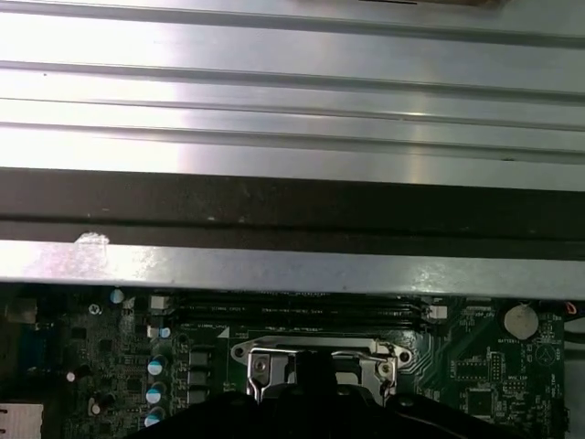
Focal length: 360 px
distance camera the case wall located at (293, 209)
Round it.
6 centimetres.
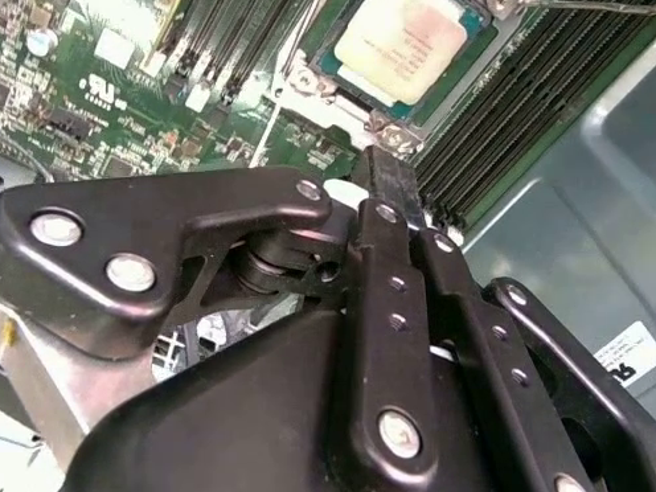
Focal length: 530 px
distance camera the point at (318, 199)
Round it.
11 centimetres.
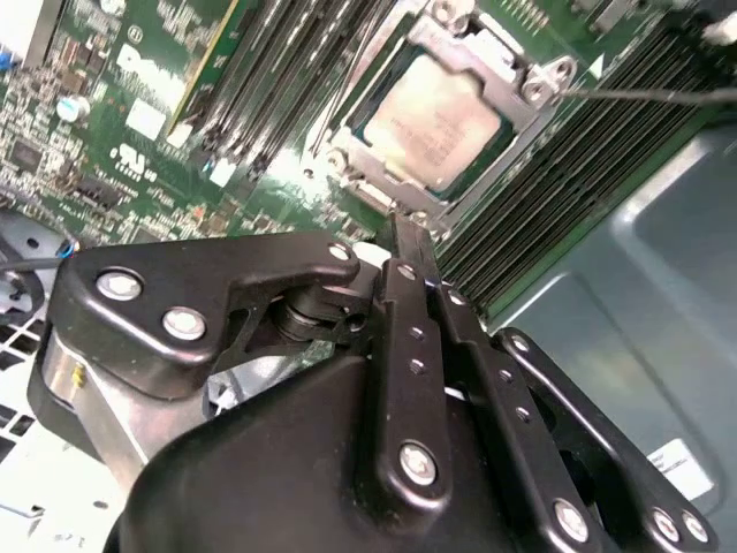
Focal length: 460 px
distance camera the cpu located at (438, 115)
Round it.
18 centimetres.
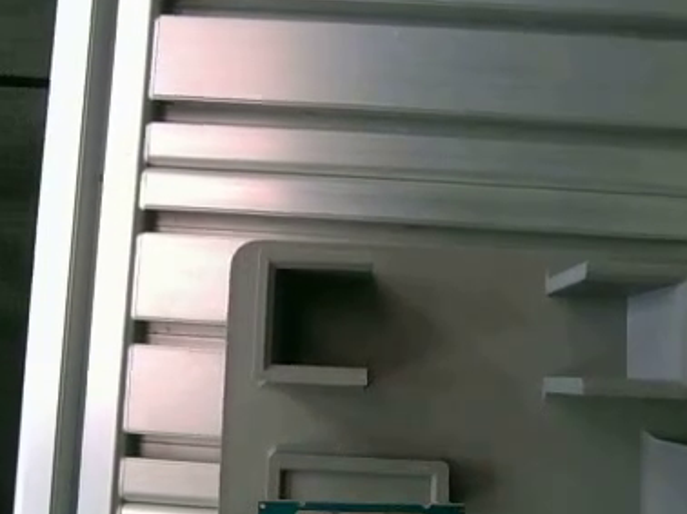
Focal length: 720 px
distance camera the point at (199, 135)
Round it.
26 centimetres.
